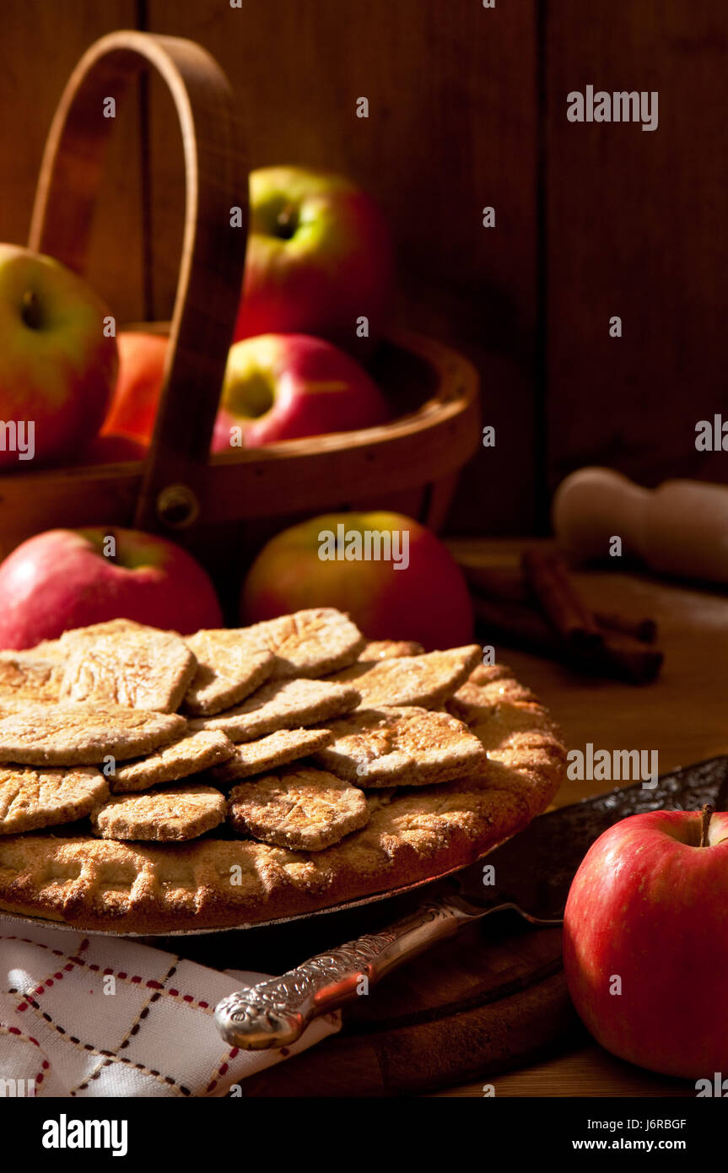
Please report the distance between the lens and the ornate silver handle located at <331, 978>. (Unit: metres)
Approximately 0.522 m.
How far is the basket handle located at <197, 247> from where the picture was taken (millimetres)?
Approximately 716 mm.
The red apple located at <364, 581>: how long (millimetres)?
Approximately 82 mm.
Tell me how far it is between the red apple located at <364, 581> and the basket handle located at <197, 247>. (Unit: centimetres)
Approximately 13.8 cm.
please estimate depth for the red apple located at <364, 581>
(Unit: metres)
Approximately 0.736 m.
